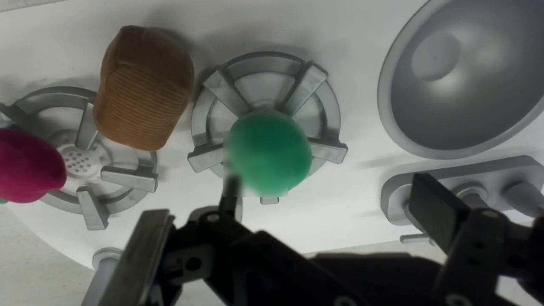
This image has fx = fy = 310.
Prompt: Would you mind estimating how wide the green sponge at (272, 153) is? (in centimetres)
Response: 6.2 cm

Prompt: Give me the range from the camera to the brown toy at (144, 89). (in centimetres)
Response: 19.3 cm

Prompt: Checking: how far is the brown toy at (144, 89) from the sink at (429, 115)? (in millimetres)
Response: 238 mm

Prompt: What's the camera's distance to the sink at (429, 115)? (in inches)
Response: 11.0 in

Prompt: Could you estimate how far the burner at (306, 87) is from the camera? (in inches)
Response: 9.5 in

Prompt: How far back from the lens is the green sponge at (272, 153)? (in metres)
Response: 0.197 m

